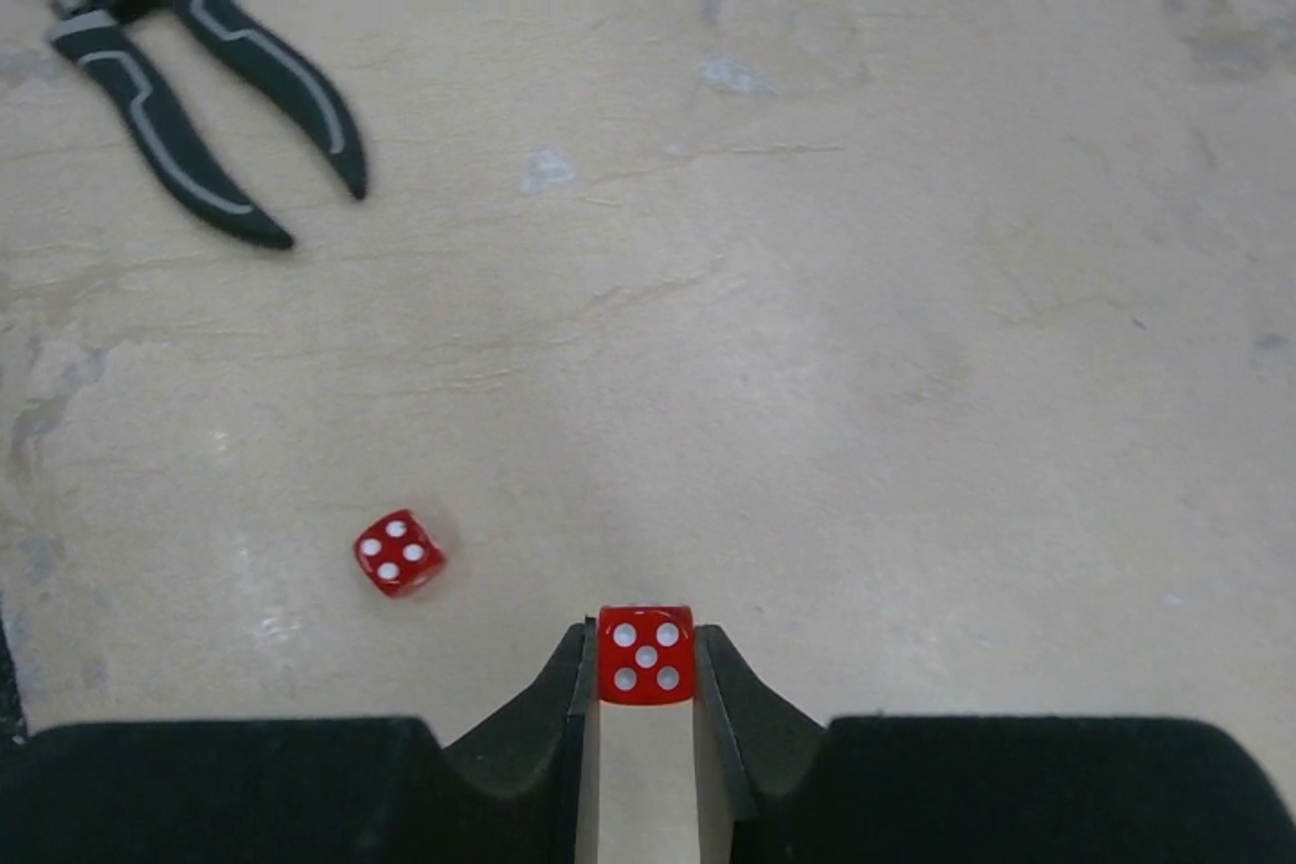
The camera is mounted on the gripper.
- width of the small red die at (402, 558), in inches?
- 0.7 in
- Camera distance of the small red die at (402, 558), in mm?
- 195 mm
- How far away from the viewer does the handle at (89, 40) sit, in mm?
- 238 mm
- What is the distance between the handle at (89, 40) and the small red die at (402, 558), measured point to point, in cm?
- 19.4 cm
